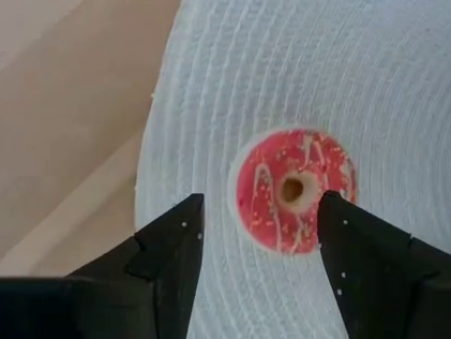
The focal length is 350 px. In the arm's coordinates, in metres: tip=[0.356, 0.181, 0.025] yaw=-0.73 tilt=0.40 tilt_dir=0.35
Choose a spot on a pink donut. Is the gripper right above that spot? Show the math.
Pink donut: pixel (294, 189)
Spot straight below the gripper: (255, 204)
Gap right in the picture ≈ 0.014 m
Gap up in the picture ≈ 0.005 m
Picture right, in the arm's axes = (cos(yaw), sin(yaw)) = (cos(-0.73), sin(-0.73)) = (0.745, -0.667)
Picture up, in the arm's axes = (-sin(yaw), cos(yaw)) = (0.667, 0.745)
Move = gap right × picture right + gap up × picture up = 0.014 × (0.745, -0.667) + 0.005 × (0.667, 0.745) = (0.014, -0.006) m
Goal = tip + move = (0.356, 0.181) + (0.014, -0.006) = (0.370, 0.175) m
Length of the move = √(0.014² + (-0.006)²) = 0.015 m
Lined up (within 0.02 m)? 0.015 < 0.02, so yes
